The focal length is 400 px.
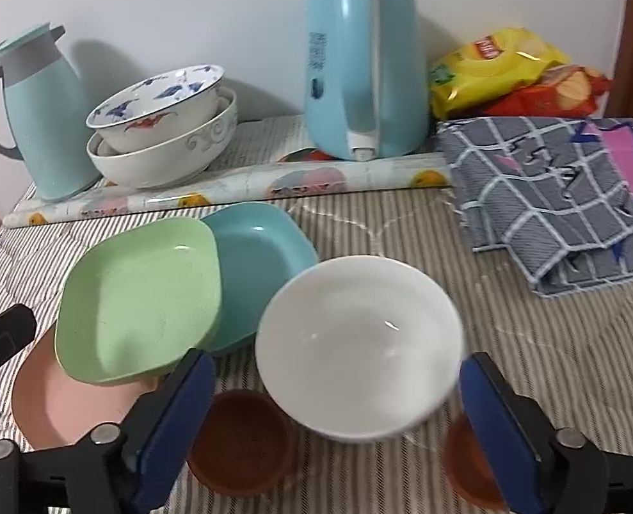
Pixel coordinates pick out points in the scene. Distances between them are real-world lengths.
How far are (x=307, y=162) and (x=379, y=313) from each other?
22.2 centimetres

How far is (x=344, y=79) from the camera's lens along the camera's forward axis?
308 millimetres

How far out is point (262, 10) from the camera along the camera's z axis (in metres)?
0.44

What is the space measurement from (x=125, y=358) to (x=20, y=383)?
12.3 centimetres

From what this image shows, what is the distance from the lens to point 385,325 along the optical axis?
0.27 m

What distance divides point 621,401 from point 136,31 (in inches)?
26.99

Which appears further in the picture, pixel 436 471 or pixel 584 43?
pixel 584 43

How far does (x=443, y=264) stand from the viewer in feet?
1.08

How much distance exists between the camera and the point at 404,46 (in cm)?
34.7

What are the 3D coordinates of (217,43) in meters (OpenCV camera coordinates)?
(-0.138, -0.289, 0.470)

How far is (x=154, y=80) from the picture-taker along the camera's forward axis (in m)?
0.48

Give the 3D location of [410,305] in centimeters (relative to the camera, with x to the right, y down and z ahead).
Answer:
(6.2, 3.2, 25.5)

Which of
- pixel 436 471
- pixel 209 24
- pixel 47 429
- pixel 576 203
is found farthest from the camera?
pixel 209 24

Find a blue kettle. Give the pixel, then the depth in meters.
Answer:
[365,67], 0.298 meters

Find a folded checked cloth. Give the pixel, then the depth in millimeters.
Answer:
[573,195], 311 millimeters

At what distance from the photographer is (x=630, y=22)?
36.5 cm

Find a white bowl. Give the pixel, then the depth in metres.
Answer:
(361,349), 0.274 metres

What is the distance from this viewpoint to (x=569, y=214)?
29.7cm

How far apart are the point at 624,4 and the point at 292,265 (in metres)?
0.62

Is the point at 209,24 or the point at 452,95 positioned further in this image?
the point at 209,24
